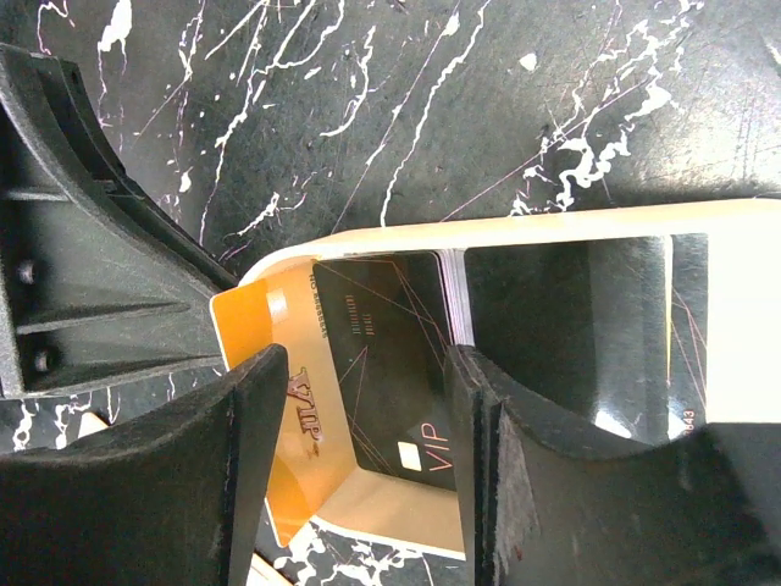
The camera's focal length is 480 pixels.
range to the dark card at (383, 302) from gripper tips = 0.020 m.
